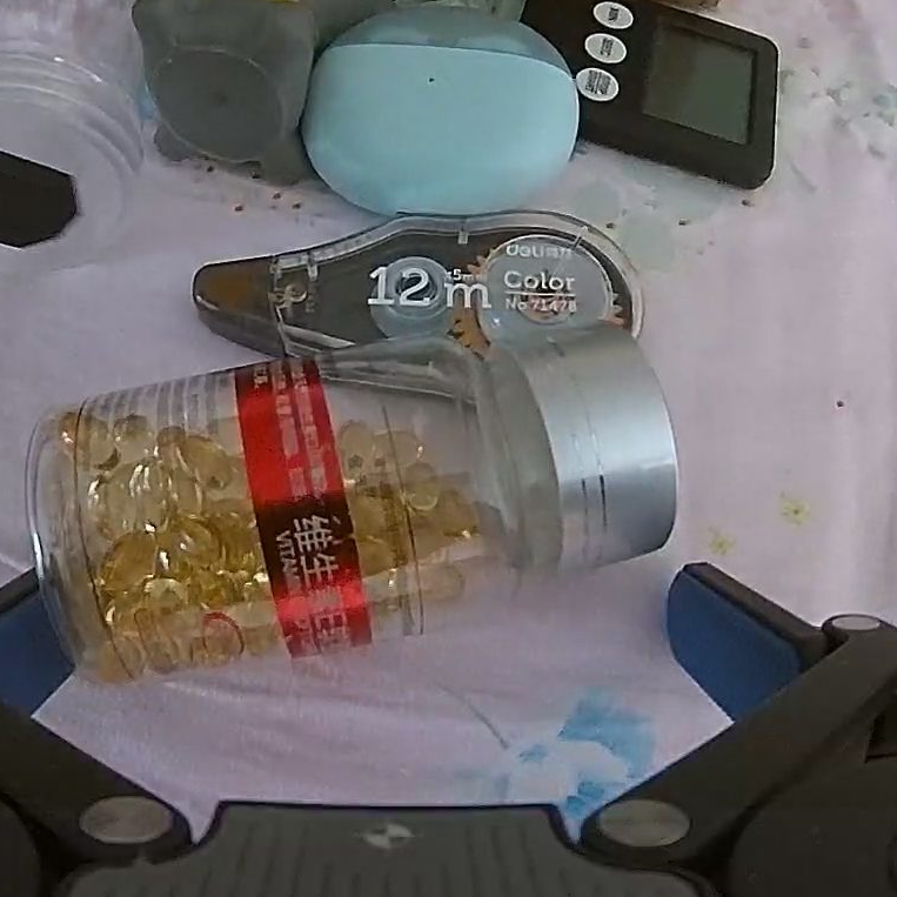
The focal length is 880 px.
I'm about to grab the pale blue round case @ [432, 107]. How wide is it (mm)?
The estimated width of the pale blue round case @ [432, 107] is 57 millimeters.

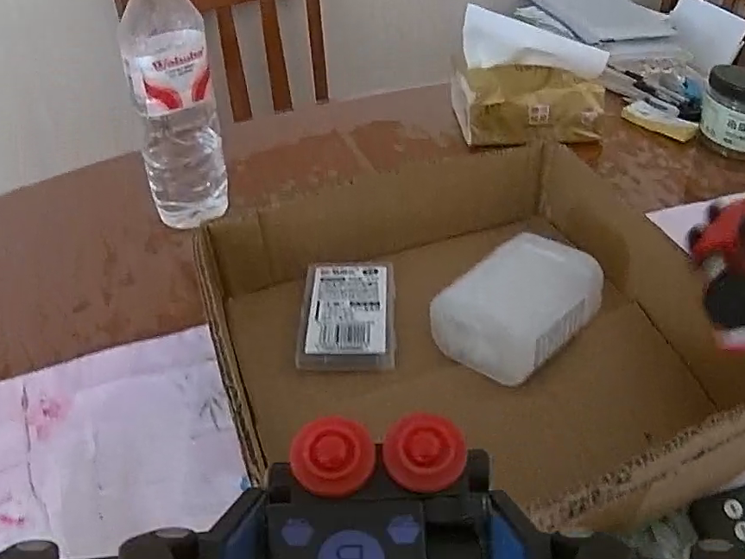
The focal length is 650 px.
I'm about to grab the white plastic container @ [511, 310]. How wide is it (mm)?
The estimated width of the white plastic container @ [511, 310] is 64 millimeters.

